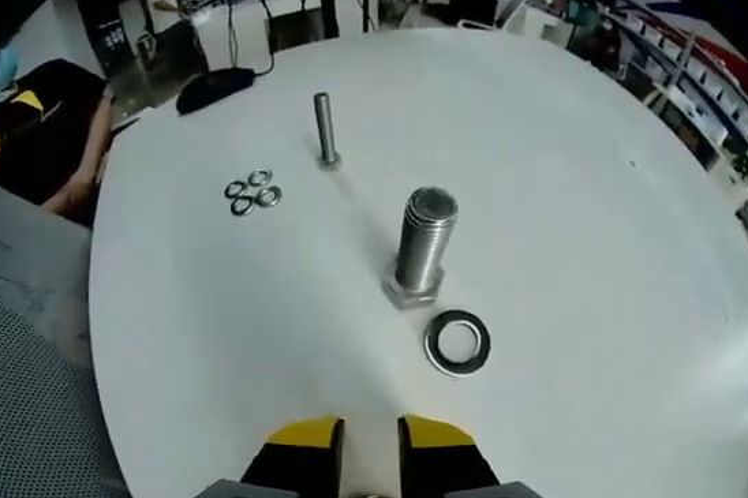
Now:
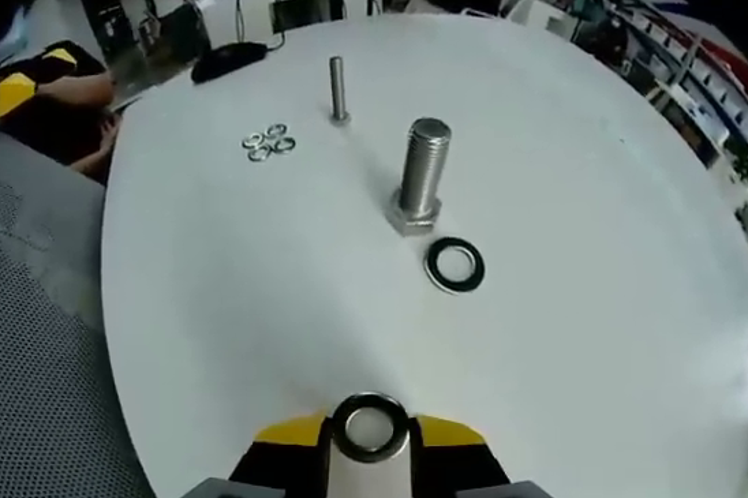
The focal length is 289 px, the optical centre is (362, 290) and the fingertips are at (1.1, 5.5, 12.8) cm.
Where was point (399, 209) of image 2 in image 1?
[396, 284]
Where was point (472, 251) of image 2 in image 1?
[477, 324]
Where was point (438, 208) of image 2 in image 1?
[441, 277]
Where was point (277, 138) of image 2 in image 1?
[261, 187]
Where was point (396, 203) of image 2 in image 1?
[393, 276]
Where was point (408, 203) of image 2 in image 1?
[407, 282]
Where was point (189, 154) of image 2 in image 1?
[171, 202]
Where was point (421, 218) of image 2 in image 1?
[420, 294]
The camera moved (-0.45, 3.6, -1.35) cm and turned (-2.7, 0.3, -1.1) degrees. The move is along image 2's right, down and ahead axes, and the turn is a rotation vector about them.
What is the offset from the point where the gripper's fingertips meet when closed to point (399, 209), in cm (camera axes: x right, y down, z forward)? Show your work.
Match in image 1: (396, 284)
Lens distortion: small
Without the rotation = (396, 284) rotated by (2.7, -0.3, 1.1) degrees = (395, 271)
Parallax in y = 271 - 209 = 62 px
Pixels from centre = 271 - 290 = -19 px
Depth = (focal length · move down - pixels from centre · move ahead) / parallax = (289 · 3.6 - (-19) · (-1.35)) / 62 = (1040.4 - 25.65) / 62 = 1014.75 / 62 = 16.4 cm
Right of the camera ≈ 2.2 cm
Down from the camera ≈ -4.7 cm
Offset = (right, down, depth) - fingertips = (2.2, -4.7, 16.4) - (1.1, 5.5, 12.8) = (1.1, -10.2, 3.6) cm
Between the fingers? no
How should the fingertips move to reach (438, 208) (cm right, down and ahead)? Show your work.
Match in image 1: (441, 277)
Lens distortion: too large to triangulate
Estimated depth ≈ 16.0 cm
Right of the camera ≈ 4.5 cm
Down from the camera ≈ -4.8 cm
Offset = (right, down, depth) - fingertips = (4.5, -4.8, 16.0) - (1.1, 5.5, 12.8) = (3.4, -10.3, 3.2) cm
Between the fingers? no
